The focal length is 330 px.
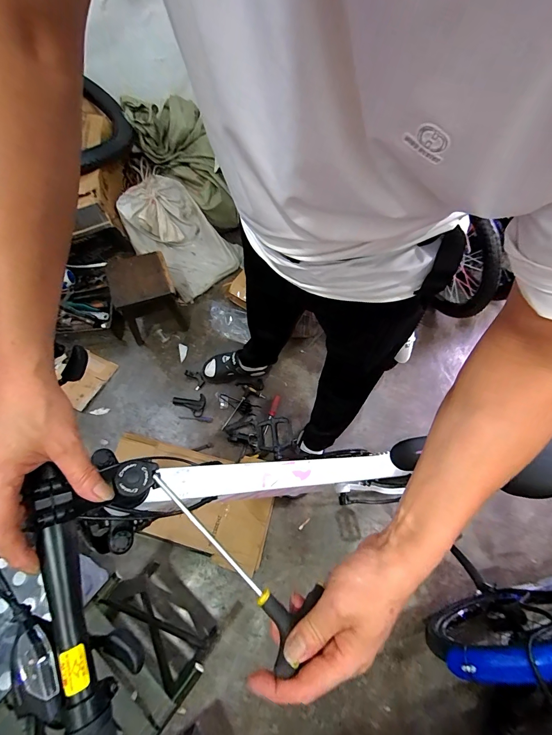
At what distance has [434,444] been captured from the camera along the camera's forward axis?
322 mm

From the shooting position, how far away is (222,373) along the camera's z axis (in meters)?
1.320

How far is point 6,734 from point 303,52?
1.105 metres

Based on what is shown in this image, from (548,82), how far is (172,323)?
56.07 inches

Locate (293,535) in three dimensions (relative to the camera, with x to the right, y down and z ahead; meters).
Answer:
(0.057, 0.565, 1.106)

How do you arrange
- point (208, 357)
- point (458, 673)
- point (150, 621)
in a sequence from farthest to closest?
point (208, 357)
point (150, 621)
point (458, 673)

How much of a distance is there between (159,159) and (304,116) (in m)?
1.684

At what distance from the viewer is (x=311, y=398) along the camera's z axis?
1352 mm

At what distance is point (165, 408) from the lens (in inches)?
51.24

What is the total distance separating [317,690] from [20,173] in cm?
44.8

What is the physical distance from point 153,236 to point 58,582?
1434 mm

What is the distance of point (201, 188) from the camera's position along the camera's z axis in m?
1.559

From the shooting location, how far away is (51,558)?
0.278 m

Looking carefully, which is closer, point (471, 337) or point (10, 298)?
point (10, 298)

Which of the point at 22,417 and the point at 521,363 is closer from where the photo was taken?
the point at 22,417

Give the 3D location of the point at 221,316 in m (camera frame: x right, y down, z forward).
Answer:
(-0.244, -0.226, 1.467)

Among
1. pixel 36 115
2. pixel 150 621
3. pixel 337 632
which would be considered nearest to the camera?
pixel 36 115

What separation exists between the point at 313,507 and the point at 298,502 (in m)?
0.056

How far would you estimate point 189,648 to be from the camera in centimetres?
97.5

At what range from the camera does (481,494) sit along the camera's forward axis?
0.946 ft

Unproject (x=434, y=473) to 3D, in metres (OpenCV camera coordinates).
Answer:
(0.148, 0.099, 0.307)

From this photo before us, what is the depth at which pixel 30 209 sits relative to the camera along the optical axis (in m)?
0.248
